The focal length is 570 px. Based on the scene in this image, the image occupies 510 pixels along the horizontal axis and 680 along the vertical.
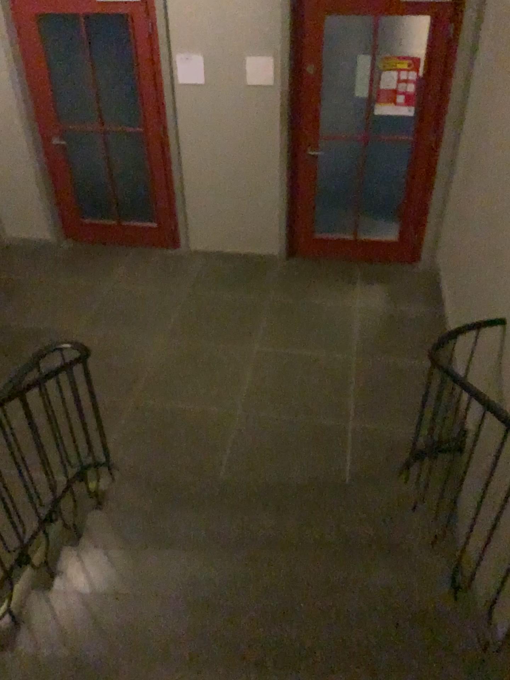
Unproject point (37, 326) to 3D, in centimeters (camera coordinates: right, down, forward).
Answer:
(-168, -5, 443)

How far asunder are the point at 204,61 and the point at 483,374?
3.09m

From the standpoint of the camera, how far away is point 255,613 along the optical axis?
2047mm

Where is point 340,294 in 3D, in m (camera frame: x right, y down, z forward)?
(0.72, -0.32, 4.76)

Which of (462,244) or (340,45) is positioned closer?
(462,244)

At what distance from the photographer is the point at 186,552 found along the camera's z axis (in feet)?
8.03

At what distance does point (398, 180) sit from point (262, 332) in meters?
1.71

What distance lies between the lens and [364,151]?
15.2 feet

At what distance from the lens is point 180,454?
3.38 meters

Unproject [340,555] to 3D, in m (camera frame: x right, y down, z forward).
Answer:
(0.37, 0.95, 2.44)

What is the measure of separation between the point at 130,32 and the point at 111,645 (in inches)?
166

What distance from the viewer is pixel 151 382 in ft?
12.9

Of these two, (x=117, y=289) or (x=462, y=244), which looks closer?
(x=462, y=244)

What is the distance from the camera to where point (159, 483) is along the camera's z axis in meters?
3.09

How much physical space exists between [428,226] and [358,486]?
2.63m

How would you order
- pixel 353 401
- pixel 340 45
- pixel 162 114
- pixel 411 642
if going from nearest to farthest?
pixel 411 642 → pixel 353 401 → pixel 340 45 → pixel 162 114

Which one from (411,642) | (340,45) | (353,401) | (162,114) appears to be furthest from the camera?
(162,114)

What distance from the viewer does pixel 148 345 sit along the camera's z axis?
4.25 metres

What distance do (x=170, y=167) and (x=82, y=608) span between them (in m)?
3.74

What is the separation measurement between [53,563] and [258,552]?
0.84 m

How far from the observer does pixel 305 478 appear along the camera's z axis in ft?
10.3

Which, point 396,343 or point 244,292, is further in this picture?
point 244,292

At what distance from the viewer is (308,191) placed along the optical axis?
489 cm
